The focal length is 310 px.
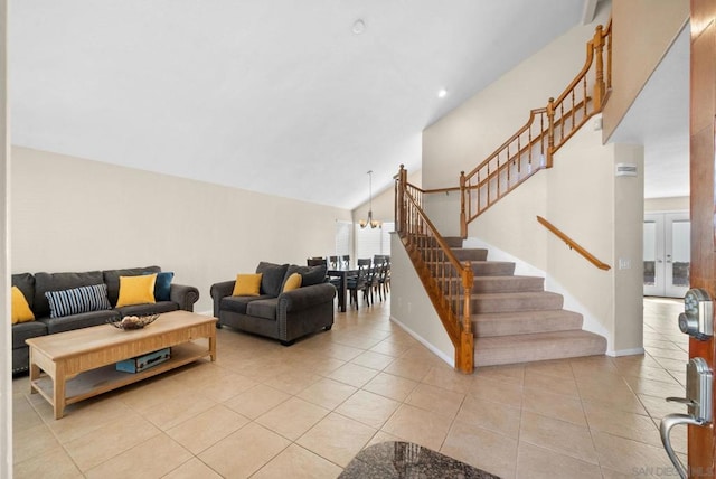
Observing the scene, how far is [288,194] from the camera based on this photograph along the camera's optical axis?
23.5 feet

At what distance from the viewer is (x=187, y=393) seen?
272 centimetres

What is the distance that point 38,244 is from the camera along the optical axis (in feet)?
12.1

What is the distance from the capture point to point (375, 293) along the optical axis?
7793mm

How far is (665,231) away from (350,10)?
8168 mm

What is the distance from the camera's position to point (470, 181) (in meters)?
6.11

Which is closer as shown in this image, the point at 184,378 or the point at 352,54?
the point at 184,378

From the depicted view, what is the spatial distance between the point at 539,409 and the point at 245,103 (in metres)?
4.57

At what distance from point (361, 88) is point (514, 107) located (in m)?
3.08

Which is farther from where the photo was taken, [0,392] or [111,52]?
[111,52]

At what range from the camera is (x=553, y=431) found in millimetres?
2172

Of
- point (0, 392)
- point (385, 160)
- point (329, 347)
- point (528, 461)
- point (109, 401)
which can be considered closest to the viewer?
point (0, 392)

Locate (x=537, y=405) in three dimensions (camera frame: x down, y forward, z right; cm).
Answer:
(134, 249, 145)

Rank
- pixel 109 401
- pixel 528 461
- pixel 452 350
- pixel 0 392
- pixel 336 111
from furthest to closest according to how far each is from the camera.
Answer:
pixel 336 111
pixel 452 350
pixel 109 401
pixel 528 461
pixel 0 392

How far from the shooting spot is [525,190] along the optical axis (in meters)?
4.62

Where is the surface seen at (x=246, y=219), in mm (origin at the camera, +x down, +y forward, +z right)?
(-395, 6234, -2247)

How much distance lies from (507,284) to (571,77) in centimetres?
384

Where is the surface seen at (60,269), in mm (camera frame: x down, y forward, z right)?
(370, 3855, -3707)

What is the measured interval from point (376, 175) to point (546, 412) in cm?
667

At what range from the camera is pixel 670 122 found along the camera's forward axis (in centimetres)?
303

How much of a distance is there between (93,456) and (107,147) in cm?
363

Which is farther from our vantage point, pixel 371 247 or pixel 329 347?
pixel 371 247

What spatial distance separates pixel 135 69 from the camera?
10.0ft
